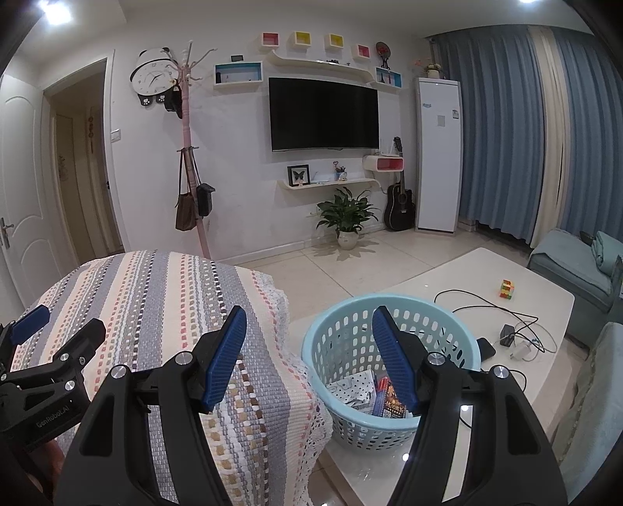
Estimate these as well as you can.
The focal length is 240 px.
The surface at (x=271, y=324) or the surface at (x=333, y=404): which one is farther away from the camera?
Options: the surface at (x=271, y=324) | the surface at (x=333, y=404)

the surface at (x=271, y=324)

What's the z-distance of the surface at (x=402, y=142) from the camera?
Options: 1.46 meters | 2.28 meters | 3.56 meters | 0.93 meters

2.28 meters

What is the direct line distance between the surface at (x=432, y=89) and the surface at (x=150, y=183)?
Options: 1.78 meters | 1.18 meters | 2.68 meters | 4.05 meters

2.68 meters

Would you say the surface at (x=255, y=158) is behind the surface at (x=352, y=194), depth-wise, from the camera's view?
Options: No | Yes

No

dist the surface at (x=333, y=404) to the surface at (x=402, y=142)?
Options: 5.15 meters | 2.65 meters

2.65 meters

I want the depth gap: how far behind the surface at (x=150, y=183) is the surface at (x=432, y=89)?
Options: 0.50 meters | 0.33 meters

0.33 meters

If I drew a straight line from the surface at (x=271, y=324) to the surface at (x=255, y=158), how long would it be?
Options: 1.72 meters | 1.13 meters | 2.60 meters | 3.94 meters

1.72 meters

